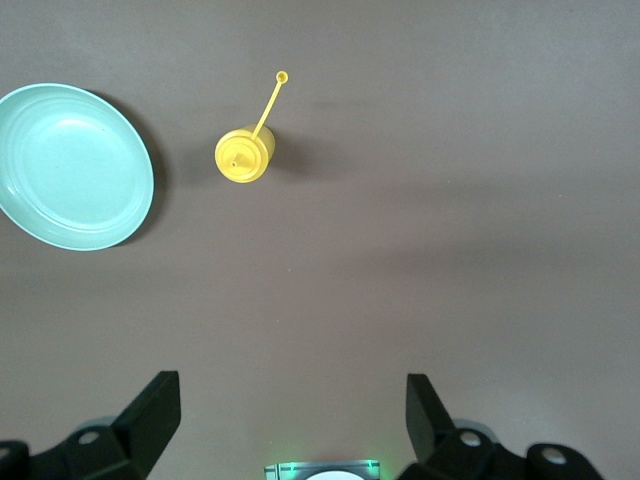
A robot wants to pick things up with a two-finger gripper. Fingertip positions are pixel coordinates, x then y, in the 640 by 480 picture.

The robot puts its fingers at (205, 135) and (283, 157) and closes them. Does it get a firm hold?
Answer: Yes

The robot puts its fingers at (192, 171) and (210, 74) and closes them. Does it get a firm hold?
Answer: No

